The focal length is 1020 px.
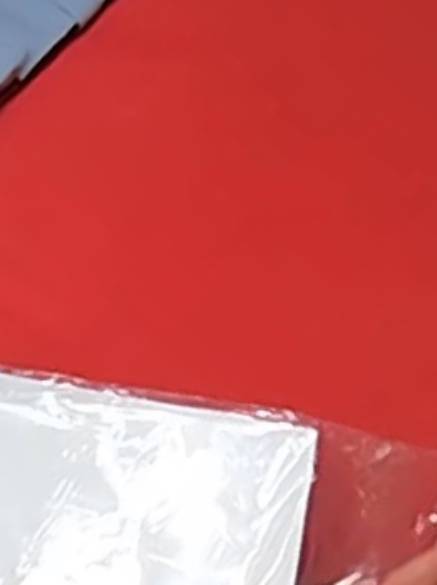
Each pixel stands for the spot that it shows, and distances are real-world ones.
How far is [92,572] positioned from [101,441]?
67 millimetres

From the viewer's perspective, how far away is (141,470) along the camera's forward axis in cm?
52.5

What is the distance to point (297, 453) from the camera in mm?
523

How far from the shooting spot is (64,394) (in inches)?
21.33

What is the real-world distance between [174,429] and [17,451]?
8.4cm

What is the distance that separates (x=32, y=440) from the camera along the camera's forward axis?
534mm

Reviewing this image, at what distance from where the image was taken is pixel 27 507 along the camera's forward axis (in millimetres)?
520

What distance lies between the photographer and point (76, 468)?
0.527 meters

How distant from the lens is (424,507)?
533 mm

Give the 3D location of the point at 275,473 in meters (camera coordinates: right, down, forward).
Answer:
(0.028, 0.091, 0.520)

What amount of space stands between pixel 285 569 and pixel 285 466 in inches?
1.97

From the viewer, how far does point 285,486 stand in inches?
20.38

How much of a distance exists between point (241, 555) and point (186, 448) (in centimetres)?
6.1

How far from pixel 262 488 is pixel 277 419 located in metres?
0.037

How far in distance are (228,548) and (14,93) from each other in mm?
373

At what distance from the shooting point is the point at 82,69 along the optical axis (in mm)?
751

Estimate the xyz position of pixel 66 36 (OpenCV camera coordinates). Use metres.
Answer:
(-0.111, -0.186, 0.734)

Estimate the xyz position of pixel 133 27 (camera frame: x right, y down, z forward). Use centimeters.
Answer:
(-6.5, -20.0, 76.8)
